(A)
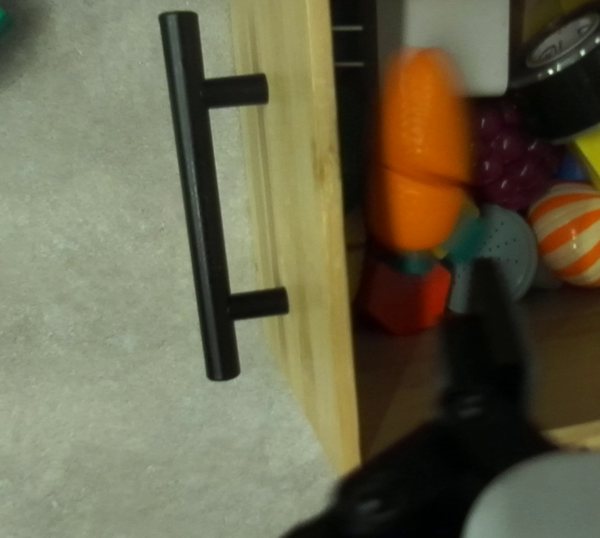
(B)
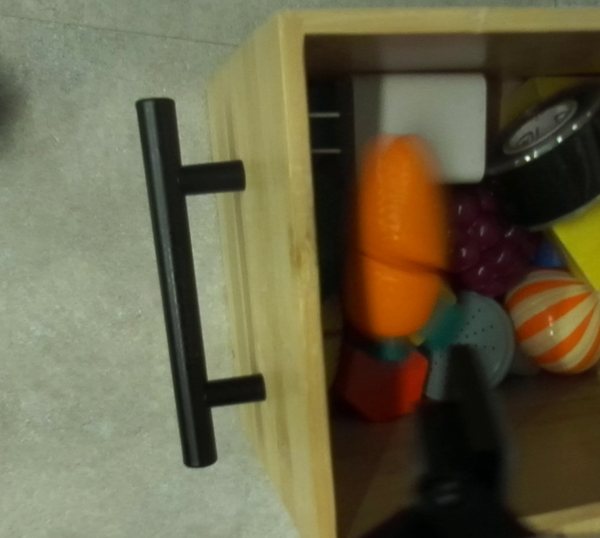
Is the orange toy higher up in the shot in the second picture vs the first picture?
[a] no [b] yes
a
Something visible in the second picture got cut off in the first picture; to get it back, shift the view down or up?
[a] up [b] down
a
